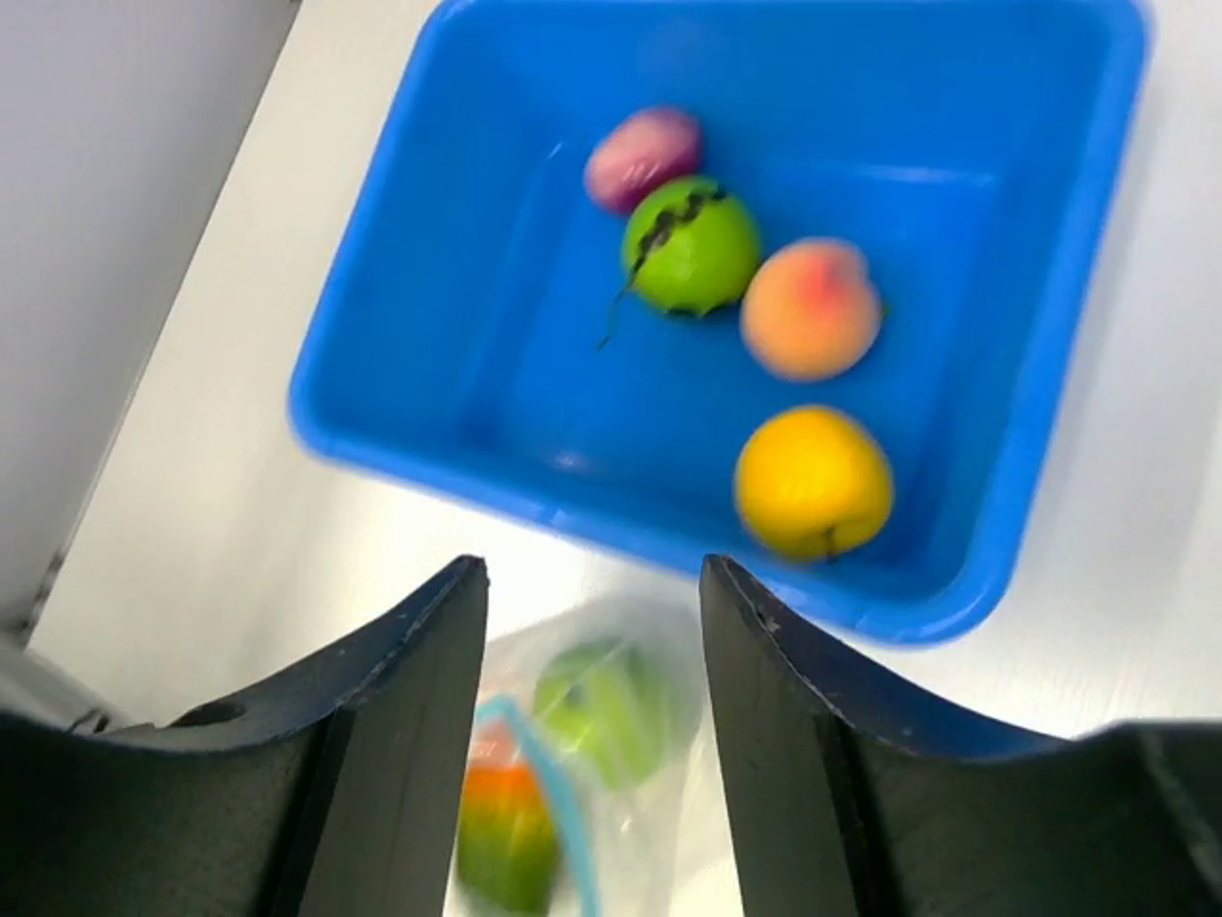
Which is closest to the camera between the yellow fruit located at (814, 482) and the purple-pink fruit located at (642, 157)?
the yellow fruit
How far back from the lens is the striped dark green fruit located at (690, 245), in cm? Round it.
42 cm
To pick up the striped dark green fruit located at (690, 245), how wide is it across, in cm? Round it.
8 cm
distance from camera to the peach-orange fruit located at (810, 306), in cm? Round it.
40 cm
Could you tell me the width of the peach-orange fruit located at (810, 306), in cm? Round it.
7 cm
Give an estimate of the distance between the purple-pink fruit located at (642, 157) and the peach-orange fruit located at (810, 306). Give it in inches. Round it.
6 in
